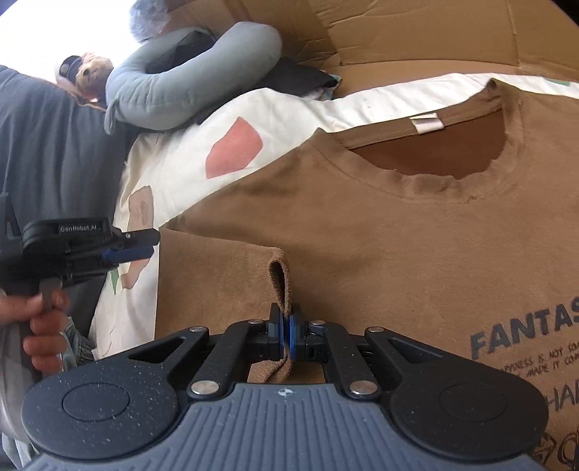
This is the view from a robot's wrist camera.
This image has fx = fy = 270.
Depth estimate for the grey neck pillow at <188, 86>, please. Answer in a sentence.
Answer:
The depth at the grey neck pillow at <188, 86> is 27.6 cm.
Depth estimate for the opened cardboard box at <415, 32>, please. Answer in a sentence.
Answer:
The depth at the opened cardboard box at <415, 32> is 26.0 cm.
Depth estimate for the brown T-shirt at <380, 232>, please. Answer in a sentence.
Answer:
The depth at the brown T-shirt at <380, 232> is 17.9 cm.
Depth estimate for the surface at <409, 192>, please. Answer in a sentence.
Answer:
The depth at the surface at <409, 192> is 17.8 cm.
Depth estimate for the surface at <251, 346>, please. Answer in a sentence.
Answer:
The depth at the surface at <251, 346> is 8.9 cm.
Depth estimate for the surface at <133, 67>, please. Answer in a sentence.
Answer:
The depth at the surface at <133, 67> is 32.3 cm.
